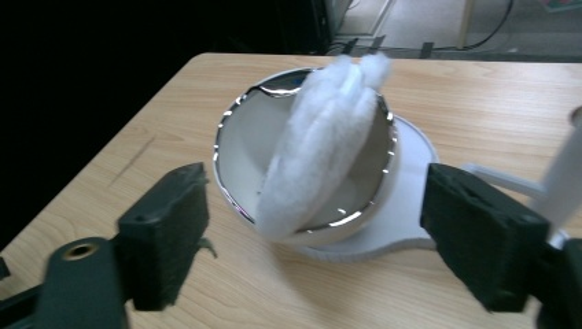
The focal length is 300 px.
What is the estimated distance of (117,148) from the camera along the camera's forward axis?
41.7 centimetres

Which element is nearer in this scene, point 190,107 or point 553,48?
point 190,107

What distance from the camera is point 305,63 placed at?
43.2 cm

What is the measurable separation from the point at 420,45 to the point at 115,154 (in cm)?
144.1

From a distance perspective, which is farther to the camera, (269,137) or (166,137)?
(166,137)

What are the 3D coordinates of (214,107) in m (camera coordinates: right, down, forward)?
(-0.106, -0.080, 0.420)

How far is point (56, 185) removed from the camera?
0.895 meters

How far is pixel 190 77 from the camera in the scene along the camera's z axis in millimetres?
493

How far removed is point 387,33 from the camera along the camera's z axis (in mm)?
1546

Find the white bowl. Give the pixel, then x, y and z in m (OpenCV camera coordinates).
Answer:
(247, 145), at (-0.036, -0.015, 0.254)

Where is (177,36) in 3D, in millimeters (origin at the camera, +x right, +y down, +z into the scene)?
(-440, -500, 1160)

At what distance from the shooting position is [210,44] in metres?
1.322

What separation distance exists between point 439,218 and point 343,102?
8.3 cm

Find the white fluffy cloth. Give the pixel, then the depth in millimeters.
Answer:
(323, 147), 141 millimeters

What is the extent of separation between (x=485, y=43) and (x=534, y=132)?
133.2 cm

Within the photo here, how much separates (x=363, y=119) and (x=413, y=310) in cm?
14.3

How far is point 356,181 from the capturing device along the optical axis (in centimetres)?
20.0

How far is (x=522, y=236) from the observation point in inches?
2.37

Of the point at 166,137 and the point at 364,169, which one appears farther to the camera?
the point at 166,137
